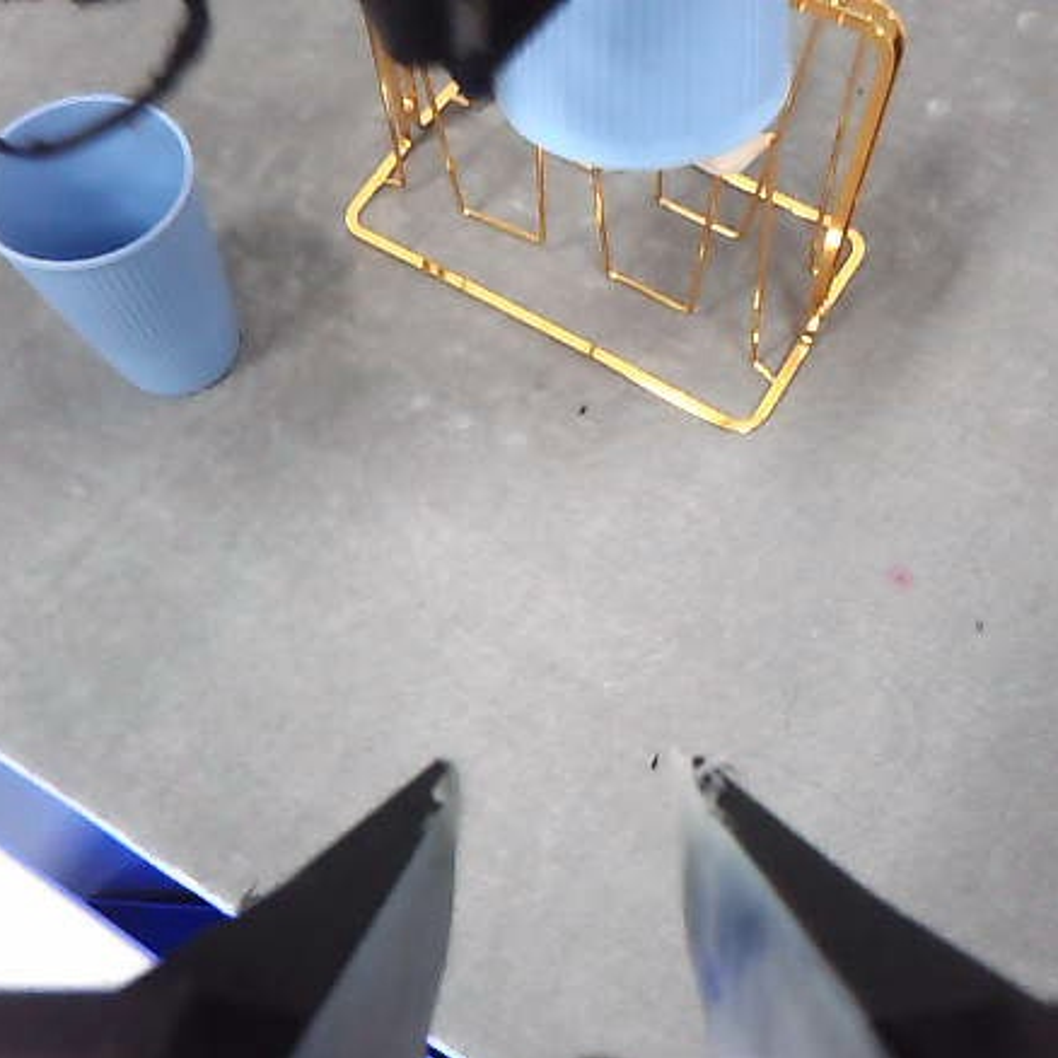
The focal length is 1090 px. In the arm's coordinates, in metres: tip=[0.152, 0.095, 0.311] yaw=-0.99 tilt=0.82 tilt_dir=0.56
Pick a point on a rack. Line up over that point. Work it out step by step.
Rack: at (752, 426)
Going straight down, the gripper lands at: (559, 1016)
Error right in the image ≈ 0.082 m
Error up in the image ≈ 0.245 m
Image right, in the arm's axes = (cos(yaw), sin(yaw)) = (cos(-0.99), sin(-0.99)) = (0.549, -0.836)
Image up, in the arm's axes = (-sin(yaw), cos(yaw)) = (0.836, 0.549)
Move = error right × image right + error up × image up = 0.082 × (0.549, -0.836) + 0.245 × (0.836, 0.549) = (0.250, 0.066) m
Goal = tip + move = (0.152, 0.095) + (0.250, 0.066) = (0.402, 0.161) m
Length of the move = √(0.250² + 0.066²) = 0.259 m
Already lined up (within 0.02 m)? 0.259 ≥ 0.02, so no
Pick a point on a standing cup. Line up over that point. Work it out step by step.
Standing cup: at (107, 228)
Going straight down, the gripper lands at: (559, 1016)
Error right in the image ≈ -0.197 m
Error up in the image ≈ 0.305 m
Image right, in the arm's axes = (cos(yaw), sin(yaw)) = (cos(-0.99), sin(-0.99)) = (0.549, -0.836)
Image up, in the arm's axes = (-sin(yaw), cos(yaw)) = (0.836, 0.549)
Move = error right × image right + error up × image up = -0.197 × (0.549, -0.836) + 0.305 × (0.836, 0.549) = (0.147, 0.332) m
Goal = tip + move = (0.152, 0.095) + (0.147, 0.332) = (0.299, 0.427) m
Length of the move = √(0.147² + 0.332²) = 0.363 m
Already lined up (within 0.02 m)? 0.363 ≥ 0.02, so no
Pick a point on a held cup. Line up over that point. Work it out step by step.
Held cup: at (641, 73)
Going straight down, the gripper lands at: (559, 1016)
Error right in the image ≈ 0.016 m
Error up in the image ≈ 0.230 m
Image right, in the arm's axes = (cos(yaw), sin(yaw)) = (cos(-0.99), sin(-0.99)) = (0.549, -0.836)
Image up, in the arm's axes = (-sin(yaw), cos(yaw)) = (0.836, 0.549)
Move = error right × image right + error up × image up = 0.016 × (0.549, -0.836) + 0.230 × (0.836, 0.549) = (0.201, 0.113) m
Goal = tip + move = (0.152, 0.095) + (0.201, 0.113) = (0.353, 0.208) m
Length of the move = √(0.201² + 0.113²) = 0.231 m
Already lined up (within 0.02 m)? 0.231 ≥ 0.02, so no
